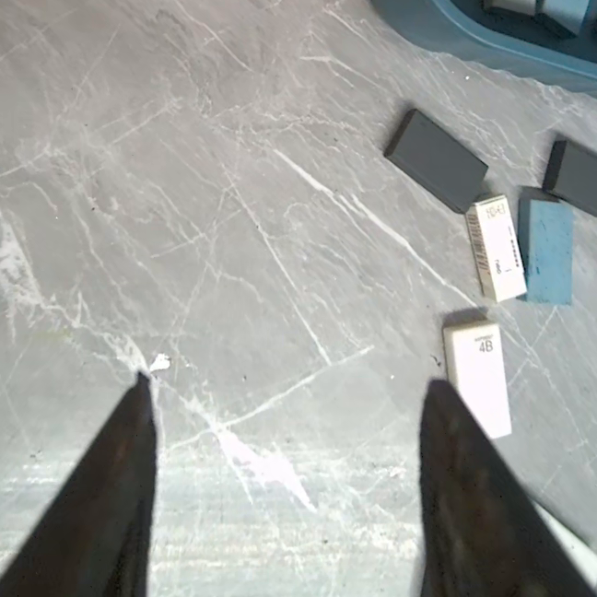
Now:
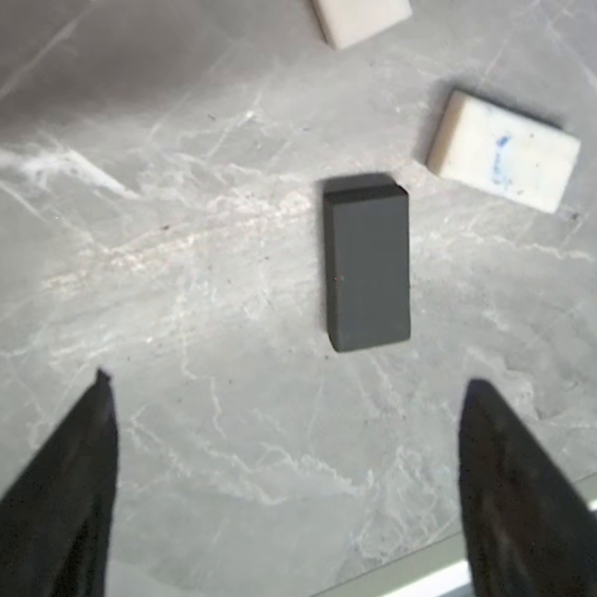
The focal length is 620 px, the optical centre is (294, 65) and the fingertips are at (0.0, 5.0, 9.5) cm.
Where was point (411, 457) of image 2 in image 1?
out of view
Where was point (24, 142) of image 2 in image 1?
[262, 447]
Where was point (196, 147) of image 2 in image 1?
[359, 485]
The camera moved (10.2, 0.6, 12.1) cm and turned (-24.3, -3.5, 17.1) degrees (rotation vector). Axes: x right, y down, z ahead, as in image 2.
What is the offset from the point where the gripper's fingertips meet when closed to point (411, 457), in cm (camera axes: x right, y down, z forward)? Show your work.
Match in image 1: out of view, so can't triangulate
Depth ≈ 21.1 cm
Right of the camera ≈ 4.0 cm
Down from the camera ≈ 12.5 cm
Offset = (right, down, depth) − fingertips = (4.0, 12.5, 21.1) − (0.0, 5.0, 9.5) = (4.0, 7.5, 11.6) cm
Would closing now pinch that exact spot? no
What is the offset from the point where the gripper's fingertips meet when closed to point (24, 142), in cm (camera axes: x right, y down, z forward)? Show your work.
Match in image 1: (262, 447)
Lens distortion: small
With the camera's turn undone = (262, 447) rotated by (24.3, 3.5, -17.1) degrees = (364, 137)
Parallax in x = 364 − 24 = 340 px
Pixels from centre = 364 − 294 = 70 px
Depth = (focal length × move right − pixels from centre × move ahead) / parallax = (620 × 10.2 − 70 × 12.1) / 340 = (6324 − 847) / 340 = 5477 / 340 = 16.1 cm
Right of the camera = (x − centre x) × depth / focal length = (24 − 294) × 16.1 / 620 = -7.0 cm
Down from the camera = (y − centre y) × depth / focal length = (142 − 65) × 16.1 / 620 = 2.0 cm
Offset = (right, down, depth) − fingertips = (-7.0, 2.0, 16.1) − (0.0, 5.0, 9.5) = (-7.0, -3.0, 6.6) cm
Would closing now pinch that exact spot? no
